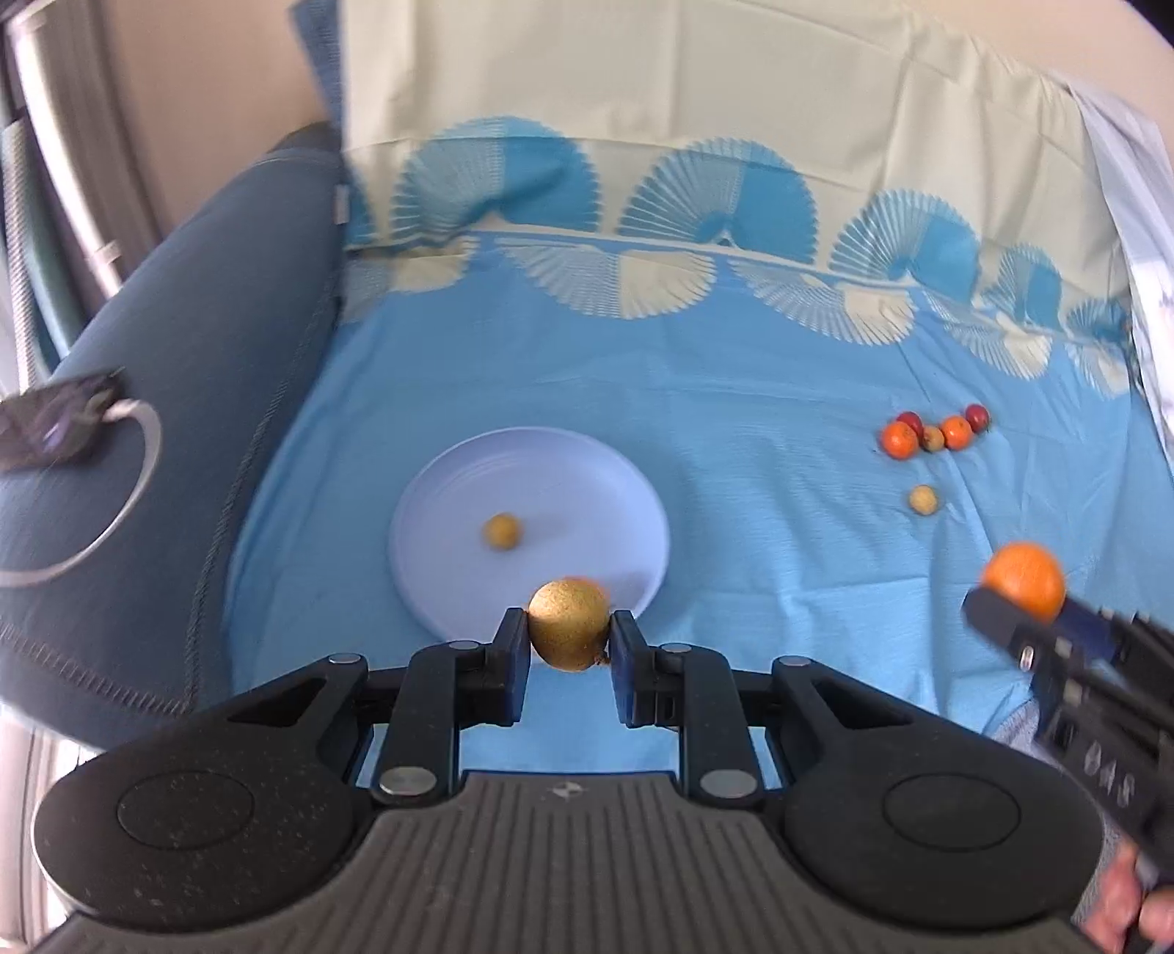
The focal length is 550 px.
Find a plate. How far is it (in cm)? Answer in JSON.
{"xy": [588, 470], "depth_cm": 43.8}
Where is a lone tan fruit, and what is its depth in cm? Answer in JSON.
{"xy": [923, 500], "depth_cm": 42.9}
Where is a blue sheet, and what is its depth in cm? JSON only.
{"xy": [734, 514], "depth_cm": 43.2}
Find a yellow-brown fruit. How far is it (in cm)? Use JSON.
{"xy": [569, 624], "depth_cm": 13.1}
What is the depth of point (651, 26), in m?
0.455
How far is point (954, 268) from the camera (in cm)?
62.0
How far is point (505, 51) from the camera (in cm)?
47.3
